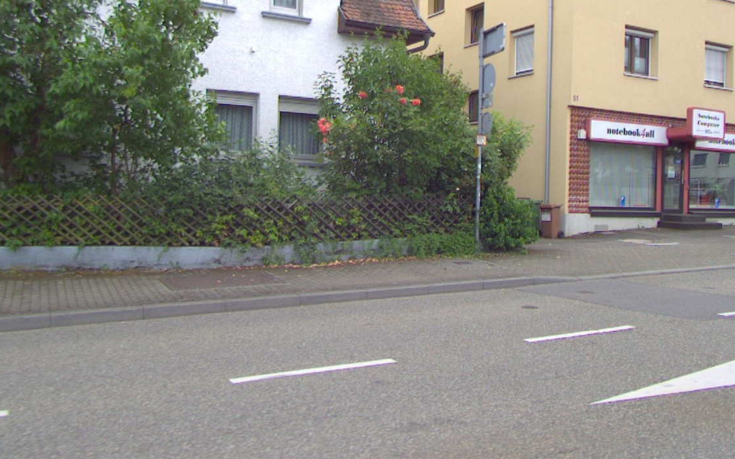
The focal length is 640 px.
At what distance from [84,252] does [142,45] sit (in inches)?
129

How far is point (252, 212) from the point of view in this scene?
10.4 metres

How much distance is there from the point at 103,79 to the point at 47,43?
0.96m

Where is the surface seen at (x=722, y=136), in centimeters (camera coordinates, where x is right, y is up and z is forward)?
(1150, 291, 2111)

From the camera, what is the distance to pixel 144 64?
827cm

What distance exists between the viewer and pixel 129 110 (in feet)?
33.2

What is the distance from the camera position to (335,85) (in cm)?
1424

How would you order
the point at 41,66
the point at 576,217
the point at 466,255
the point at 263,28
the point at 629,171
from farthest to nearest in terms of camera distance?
the point at 629,171 > the point at 576,217 > the point at 263,28 > the point at 466,255 > the point at 41,66

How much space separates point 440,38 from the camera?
74.2 feet

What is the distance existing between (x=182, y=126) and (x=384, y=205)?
4109mm

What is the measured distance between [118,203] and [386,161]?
15.6 ft

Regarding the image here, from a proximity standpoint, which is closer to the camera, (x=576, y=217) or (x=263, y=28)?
(x=263, y=28)

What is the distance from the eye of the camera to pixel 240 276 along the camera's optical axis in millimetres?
9412

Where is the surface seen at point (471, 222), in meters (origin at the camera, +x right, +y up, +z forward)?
(2.04, 0.15, 12.71)

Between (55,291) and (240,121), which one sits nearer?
(55,291)

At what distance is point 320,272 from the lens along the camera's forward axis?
9.96m

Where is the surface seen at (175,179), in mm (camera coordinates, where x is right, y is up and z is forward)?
(-3024, 765, 9973)

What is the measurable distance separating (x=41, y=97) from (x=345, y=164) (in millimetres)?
5342

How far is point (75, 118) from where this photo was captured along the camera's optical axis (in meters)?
8.46

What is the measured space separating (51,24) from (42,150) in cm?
194

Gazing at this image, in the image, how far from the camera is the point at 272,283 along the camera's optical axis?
8814mm

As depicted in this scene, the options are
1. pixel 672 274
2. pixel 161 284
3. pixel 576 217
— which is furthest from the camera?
pixel 576 217

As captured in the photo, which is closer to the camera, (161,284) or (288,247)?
(161,284)
